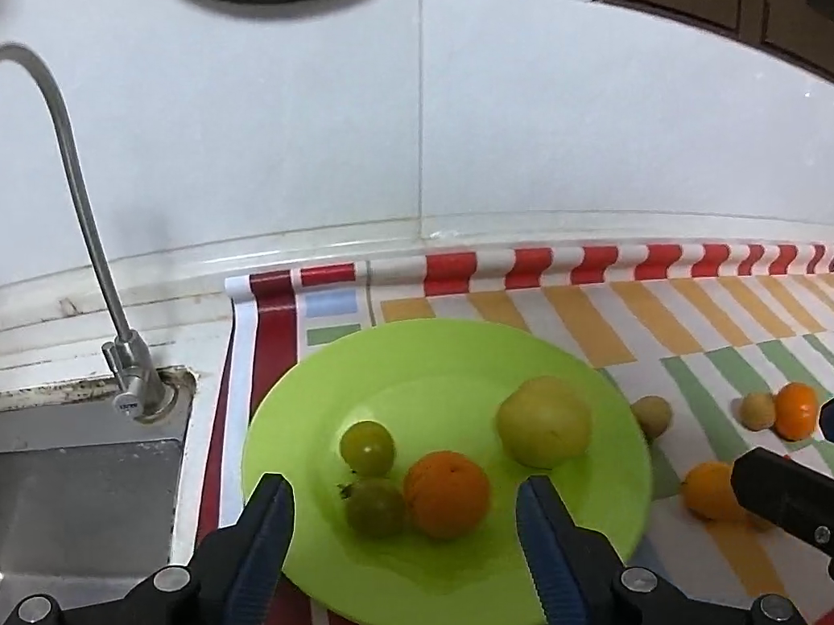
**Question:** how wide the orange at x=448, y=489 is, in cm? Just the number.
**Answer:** 4.0

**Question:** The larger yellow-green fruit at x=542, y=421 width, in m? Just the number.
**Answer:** 0.049

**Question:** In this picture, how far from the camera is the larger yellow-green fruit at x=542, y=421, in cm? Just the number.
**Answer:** 24.0

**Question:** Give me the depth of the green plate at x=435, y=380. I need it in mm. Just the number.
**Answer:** 319

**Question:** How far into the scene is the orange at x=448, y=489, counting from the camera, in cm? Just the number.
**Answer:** 21.7

